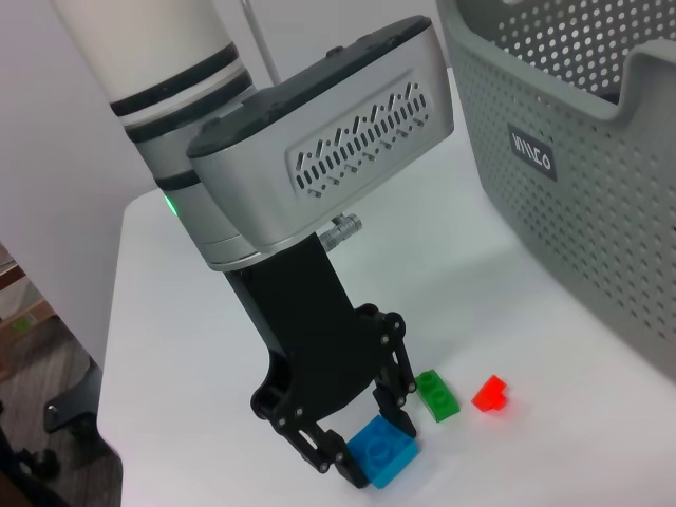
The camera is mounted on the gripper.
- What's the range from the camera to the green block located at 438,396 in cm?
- approx. 37.6 cm
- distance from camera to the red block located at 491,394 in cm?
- approx. 36.2 cm
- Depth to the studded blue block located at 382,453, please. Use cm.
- approx. 35.7 cm
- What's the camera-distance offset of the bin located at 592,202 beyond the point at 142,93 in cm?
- approx. 7.4 cm
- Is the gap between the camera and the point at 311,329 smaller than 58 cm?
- yes
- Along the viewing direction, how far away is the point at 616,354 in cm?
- approx. 37.1 cm
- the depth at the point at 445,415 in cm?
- approx. 37.0 cm
